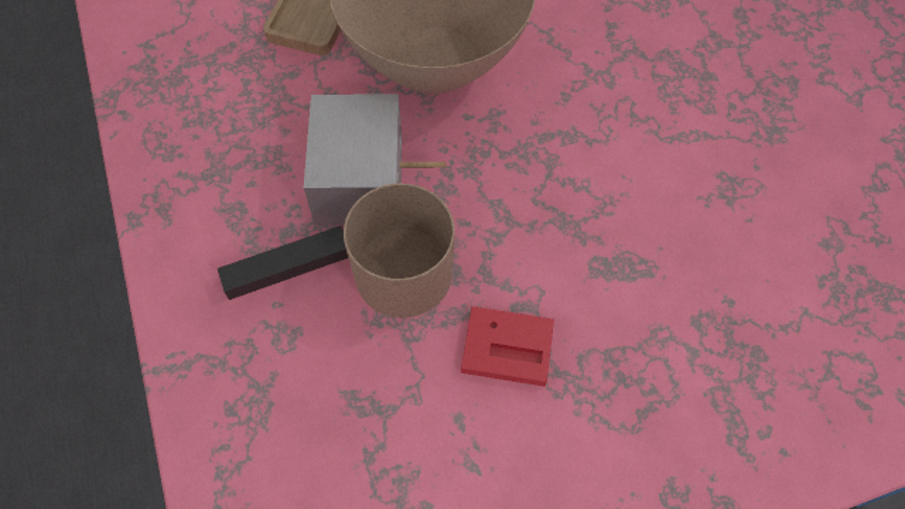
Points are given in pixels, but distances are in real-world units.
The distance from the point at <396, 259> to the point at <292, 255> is 3.4 in.
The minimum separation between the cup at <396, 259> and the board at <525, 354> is 1.0 in.
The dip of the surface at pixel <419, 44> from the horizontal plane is 0 deg.
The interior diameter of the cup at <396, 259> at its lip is 3.2 in.
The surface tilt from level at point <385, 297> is 89 deg.
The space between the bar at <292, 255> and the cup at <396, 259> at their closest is 0.2 in.
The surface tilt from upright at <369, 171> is 90 deg.
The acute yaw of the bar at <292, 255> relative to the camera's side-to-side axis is 22 deg.
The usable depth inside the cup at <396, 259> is 2.7 in.
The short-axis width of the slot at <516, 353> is 0.4 in.
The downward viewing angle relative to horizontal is 63 deg.
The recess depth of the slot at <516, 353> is 0.3 in.
